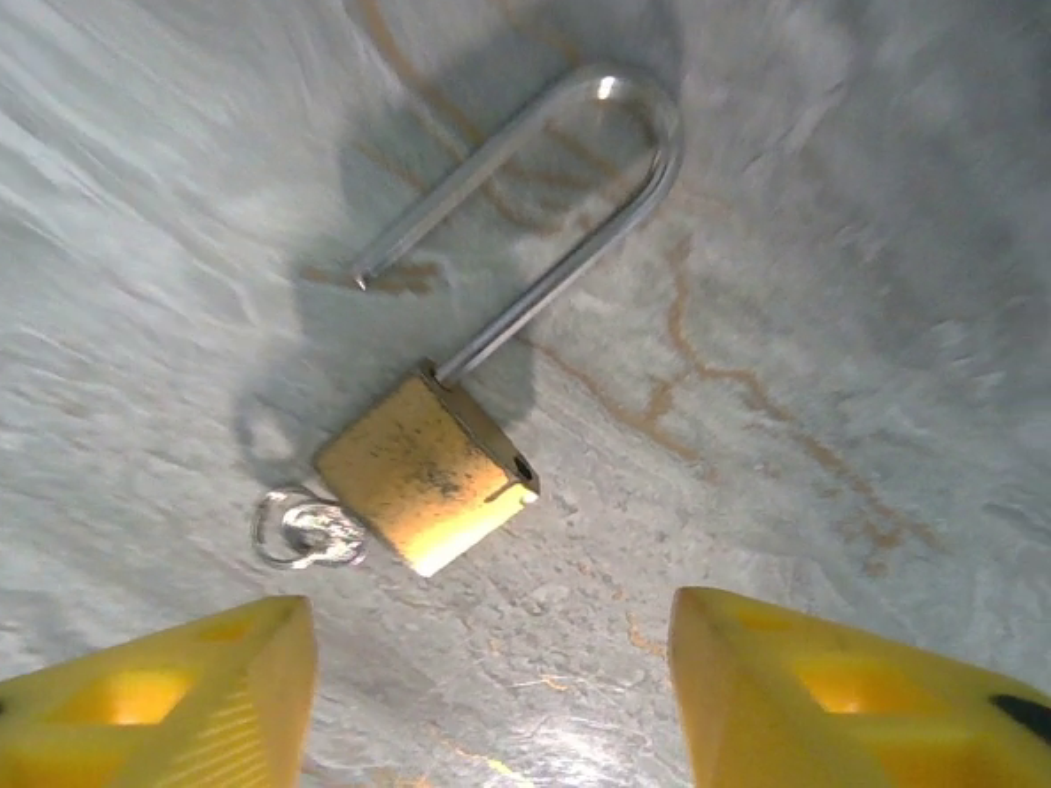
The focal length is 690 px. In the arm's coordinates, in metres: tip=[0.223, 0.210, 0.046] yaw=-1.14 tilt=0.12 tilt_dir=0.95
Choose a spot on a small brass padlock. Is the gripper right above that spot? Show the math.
Small brass padlock: at (422, 470)
Spot straight below the gripper: (501, 530)
Error right in the image ~ -0.012 m
Error up in the image ~ 0.011 m
Image right, in the arm's axes = (cos(yaw), sin(yaw)) = (cos(-1.14), sin(-1.14)) = (0.418, -0.909)
Image up, in the arm's axes = (-sin(yaw), cos(yaw)) = (0.909, 0.418)
Move = error right * image right + error up * image up = -0.012 * (0.418, -0.909) + 0.011 * (0.909, 0.418) = (0.005, 0.016) m
Target = tip + move = (0.223, 0.210) + (0.005, 0.016) = (0.228, 0.226) m
Distance to move = sqrt(0.005**2 + 0.016**2) = 0.017 m
Lined up (within 0.02 m)? 0.017 < 0.02, so yes
